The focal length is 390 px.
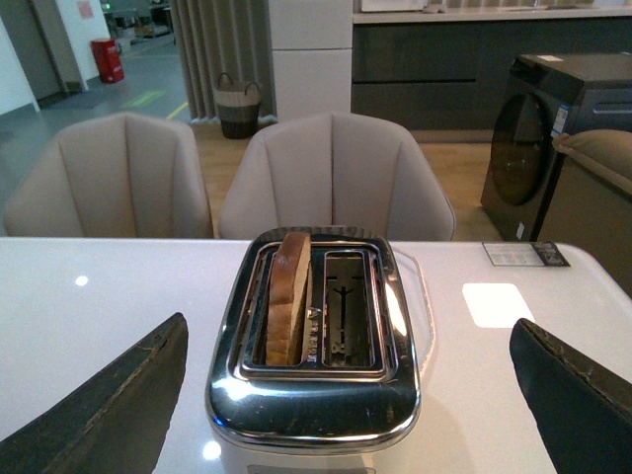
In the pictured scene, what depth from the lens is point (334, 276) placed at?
42.1 centimetres

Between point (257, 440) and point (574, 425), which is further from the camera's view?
point (257, 440)

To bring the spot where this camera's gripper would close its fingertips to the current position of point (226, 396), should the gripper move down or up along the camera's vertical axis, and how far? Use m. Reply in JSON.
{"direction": "down", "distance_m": 0.083}

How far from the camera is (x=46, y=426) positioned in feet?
0.208

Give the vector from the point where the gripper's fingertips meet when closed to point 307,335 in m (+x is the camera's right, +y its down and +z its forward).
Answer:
(-0.014, 0.051, 0.209)

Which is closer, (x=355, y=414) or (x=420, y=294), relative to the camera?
(x=355, y=414)

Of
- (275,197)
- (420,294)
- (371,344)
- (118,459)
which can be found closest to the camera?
(118,459)

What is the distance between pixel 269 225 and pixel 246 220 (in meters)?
0.063

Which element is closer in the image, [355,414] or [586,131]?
[355,414]

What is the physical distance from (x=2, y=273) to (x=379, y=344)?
2.463 feet

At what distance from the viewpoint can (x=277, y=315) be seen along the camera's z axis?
301 millimetres

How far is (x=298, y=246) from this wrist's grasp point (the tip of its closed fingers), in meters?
0.233

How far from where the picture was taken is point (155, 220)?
38.24 inches

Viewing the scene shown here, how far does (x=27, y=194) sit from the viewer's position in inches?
35.19

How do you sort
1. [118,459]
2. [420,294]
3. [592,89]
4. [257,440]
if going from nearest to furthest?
[118,459] < [257,440] < [420,294] < [592,89]

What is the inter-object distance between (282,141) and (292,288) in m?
0.617

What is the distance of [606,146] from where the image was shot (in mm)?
1336

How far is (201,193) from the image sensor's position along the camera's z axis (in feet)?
2.943

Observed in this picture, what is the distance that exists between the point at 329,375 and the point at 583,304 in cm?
53.9

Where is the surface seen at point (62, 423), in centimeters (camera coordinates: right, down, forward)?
(-4.2, 3.0, 6.4)

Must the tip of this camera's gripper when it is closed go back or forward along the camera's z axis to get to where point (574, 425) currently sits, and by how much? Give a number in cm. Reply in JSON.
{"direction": "back", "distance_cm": 2.2}

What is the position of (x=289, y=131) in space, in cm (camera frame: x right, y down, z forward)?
(-5.7, -24.0, 85.9)

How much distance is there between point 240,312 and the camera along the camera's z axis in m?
0.337

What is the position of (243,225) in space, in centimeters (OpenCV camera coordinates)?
(-15.4, -3.3, 83.5)

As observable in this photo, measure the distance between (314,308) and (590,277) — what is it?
1.922 ft

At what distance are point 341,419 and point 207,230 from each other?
723 millimetres

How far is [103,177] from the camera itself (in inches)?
37.68
